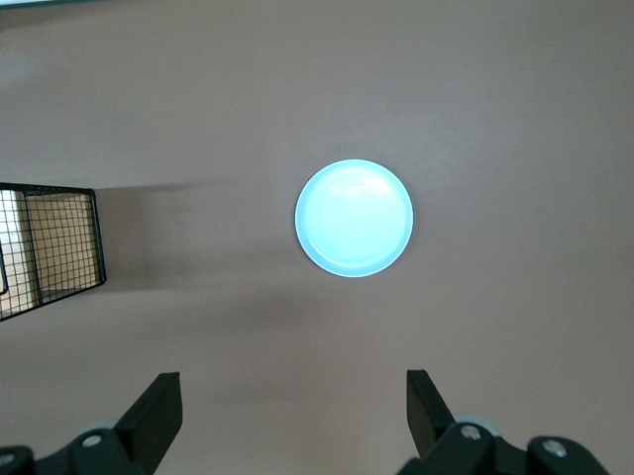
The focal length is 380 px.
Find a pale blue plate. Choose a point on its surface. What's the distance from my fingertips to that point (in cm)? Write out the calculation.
Where the fingertips would meet: pixel (294, 378), depth ≈ 16.4 cm
Pale blue plate: pixel (355, 217), depth ≈ 61.1 cm
Forward = object depth - fingertip depth = 61.1 - 16.4 = 44.7 cm
Right of the fingertips ≈ 6.7 cm
Down from the fingertips ≈ -9.5 cm
Total distance = sqrt(forward^2 + right^2 + down^2) = sqrt(44.7^2 + 6.7^2 + (-9.5)^2) = 46.2 cm
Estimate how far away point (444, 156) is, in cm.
60.1
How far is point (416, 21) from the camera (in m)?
0.581
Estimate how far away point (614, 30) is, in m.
0.574
